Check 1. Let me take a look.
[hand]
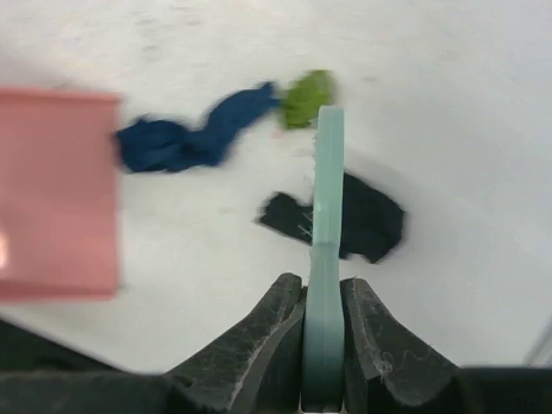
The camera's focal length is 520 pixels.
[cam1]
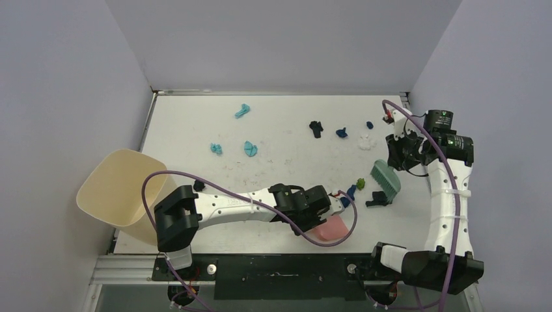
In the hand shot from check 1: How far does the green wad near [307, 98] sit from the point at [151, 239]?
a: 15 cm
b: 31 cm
a
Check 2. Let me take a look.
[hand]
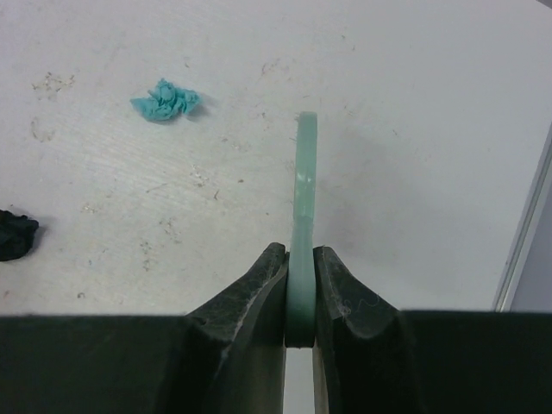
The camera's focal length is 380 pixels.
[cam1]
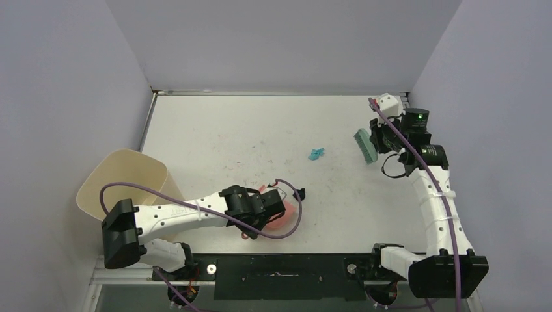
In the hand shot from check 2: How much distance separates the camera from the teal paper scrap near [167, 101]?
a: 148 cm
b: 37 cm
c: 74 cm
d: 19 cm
b
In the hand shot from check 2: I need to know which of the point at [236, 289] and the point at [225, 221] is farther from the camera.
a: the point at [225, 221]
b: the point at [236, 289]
a
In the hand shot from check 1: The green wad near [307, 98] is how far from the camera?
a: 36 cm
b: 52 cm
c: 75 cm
a
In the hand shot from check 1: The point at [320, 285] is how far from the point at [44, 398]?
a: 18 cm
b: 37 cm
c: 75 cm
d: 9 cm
d
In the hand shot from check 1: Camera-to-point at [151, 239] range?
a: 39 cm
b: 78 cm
a
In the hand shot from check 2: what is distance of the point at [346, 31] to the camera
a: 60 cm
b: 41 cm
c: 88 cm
b
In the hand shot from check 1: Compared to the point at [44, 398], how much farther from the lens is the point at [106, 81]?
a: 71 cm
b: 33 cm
b
